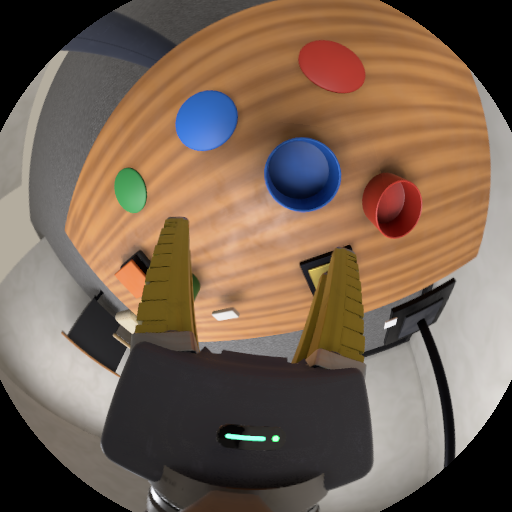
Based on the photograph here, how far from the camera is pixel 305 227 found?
10.42 inches

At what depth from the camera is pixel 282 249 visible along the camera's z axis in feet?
0.968

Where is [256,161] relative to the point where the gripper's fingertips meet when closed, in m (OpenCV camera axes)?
(-0.003, -0.128, 0.067)

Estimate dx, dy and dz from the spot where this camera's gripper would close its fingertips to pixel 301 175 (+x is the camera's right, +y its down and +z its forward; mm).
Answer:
(60, -108, 68)

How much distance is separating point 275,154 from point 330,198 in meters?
0.094

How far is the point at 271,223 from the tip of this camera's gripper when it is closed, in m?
0.133

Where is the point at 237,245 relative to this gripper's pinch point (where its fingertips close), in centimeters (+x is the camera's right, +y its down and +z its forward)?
(-3.6, -1.5, 15.5)

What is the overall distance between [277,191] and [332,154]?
0.093 meters

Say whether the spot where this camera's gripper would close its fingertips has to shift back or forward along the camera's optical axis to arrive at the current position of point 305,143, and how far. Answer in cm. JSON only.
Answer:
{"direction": "forward", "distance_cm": 4.0}

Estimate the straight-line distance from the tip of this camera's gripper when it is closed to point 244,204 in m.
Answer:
0.133

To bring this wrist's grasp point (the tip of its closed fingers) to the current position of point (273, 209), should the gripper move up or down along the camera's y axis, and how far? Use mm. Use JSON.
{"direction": "up", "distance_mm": 67}

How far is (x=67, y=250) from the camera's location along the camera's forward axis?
65.71 inches

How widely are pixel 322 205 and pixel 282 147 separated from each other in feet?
0.311

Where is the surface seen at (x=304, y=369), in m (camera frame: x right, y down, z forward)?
(0.017, 0.040, 0.050)

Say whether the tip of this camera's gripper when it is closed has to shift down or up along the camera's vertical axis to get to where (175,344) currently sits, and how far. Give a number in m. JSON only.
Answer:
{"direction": "down", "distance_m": 0.034}

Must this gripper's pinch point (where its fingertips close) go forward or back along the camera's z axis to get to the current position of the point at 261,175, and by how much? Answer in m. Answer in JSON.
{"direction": "forward", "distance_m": 0.078}

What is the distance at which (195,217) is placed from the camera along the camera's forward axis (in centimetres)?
27.7

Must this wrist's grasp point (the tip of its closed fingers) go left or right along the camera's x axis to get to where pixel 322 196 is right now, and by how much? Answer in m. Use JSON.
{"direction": "right", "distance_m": 0.084}

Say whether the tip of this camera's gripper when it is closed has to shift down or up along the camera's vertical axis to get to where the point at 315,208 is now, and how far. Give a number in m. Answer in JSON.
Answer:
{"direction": "up", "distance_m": 0.054}

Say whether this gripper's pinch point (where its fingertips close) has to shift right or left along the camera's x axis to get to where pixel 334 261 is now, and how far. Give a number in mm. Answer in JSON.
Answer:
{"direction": "right", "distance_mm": 53}
